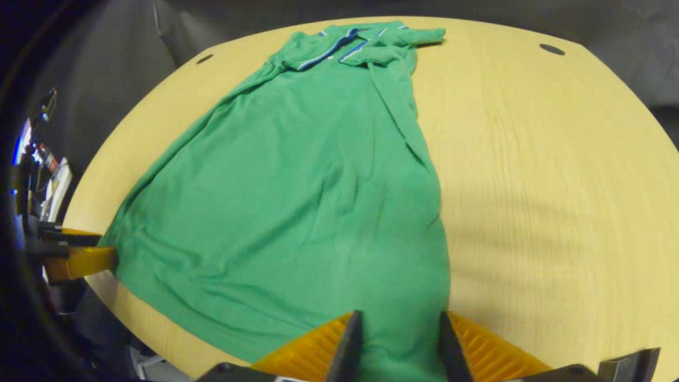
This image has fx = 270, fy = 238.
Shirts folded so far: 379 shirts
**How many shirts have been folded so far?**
379 shirts

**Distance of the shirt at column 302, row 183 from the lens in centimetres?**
20.5

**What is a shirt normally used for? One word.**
Wearing

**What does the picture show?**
A green collared shirt is spread out on a light wooden table, with orange-and-black gripper fingers at its near edge and left side.

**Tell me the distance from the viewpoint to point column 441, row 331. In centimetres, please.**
11.1

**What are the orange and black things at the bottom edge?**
Gripper fingers

